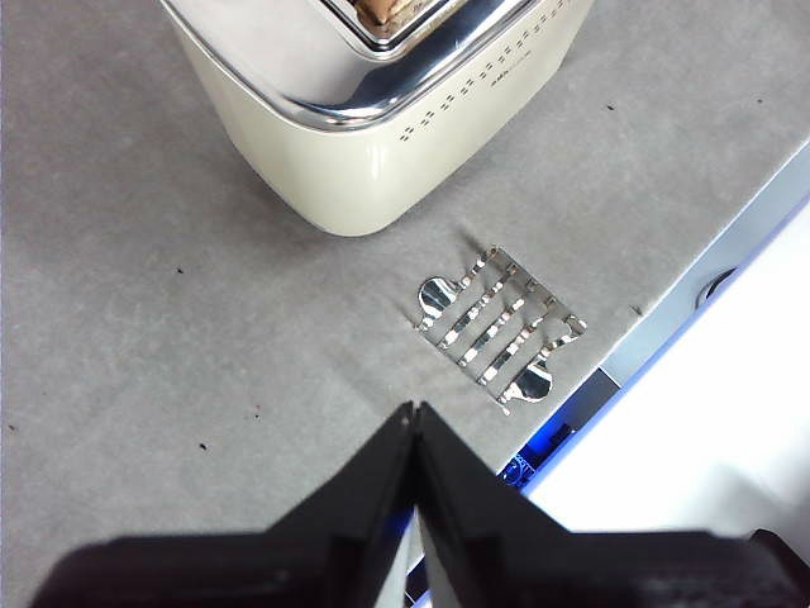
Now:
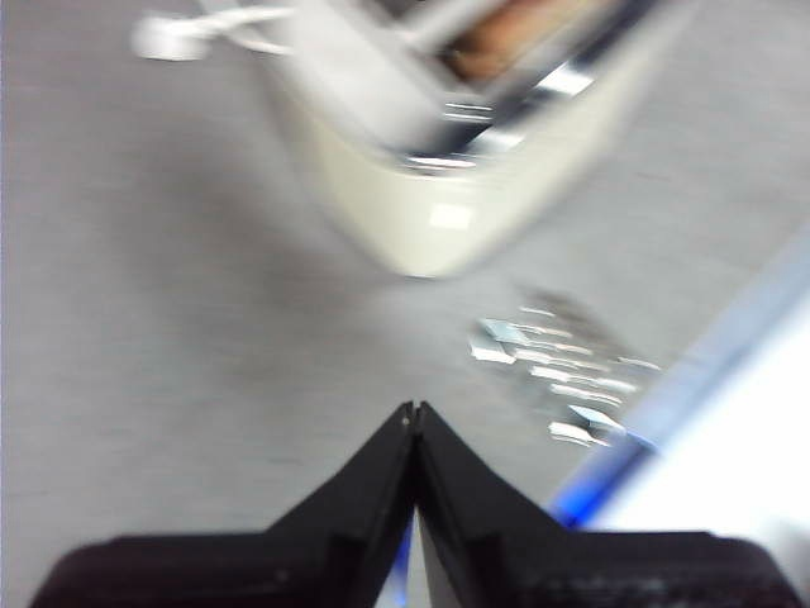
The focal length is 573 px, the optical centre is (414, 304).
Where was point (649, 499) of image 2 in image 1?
[597, 458]
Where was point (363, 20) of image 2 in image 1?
out of view
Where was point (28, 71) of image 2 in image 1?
out of view
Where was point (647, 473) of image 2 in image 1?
[595, 431]
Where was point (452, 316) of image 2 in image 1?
[389, 275]
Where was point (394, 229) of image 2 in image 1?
[311, 187]
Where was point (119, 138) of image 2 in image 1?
out of view
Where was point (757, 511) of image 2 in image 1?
[705, 463]
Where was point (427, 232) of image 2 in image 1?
[348, 191]
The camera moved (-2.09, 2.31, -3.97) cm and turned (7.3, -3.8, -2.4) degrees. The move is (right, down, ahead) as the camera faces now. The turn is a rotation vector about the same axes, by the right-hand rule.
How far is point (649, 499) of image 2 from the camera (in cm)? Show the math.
In image 1: (597, 458)
Lens distortion: small
With the camera's turn undone = (597, 458) rotated by (-7.3, 3.8, 2.4) degrees = (641, 553)
Parallax in y = 553 - 499 = 54 px
Pixels from centre = 553 - 304 = 249 px
Depth = (focal length * move down - pixels from centre * move ahead) / parallax = (573 * 2.31 - 249 * (-3.97)) / 54 = (1323.63 - (-988.53)) / 54 = 2312.16 / 54 = 42.8 cm
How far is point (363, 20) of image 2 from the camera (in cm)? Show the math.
In image 1: out of view, so can't triangulate
Estimated depth: about 31.4 cm
